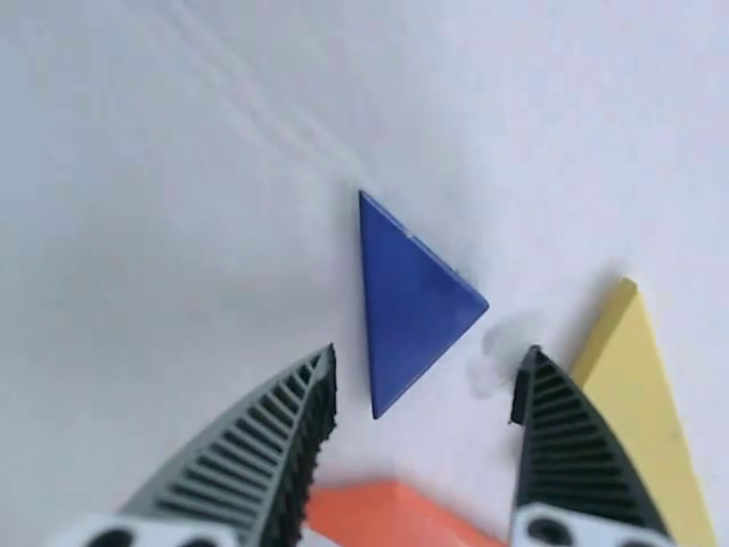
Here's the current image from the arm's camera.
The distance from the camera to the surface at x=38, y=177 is 145 mm.
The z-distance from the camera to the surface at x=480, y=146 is 142 mm.
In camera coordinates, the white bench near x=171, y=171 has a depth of 144 mm.
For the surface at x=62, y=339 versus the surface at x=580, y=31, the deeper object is the surface at x=62, y=339.
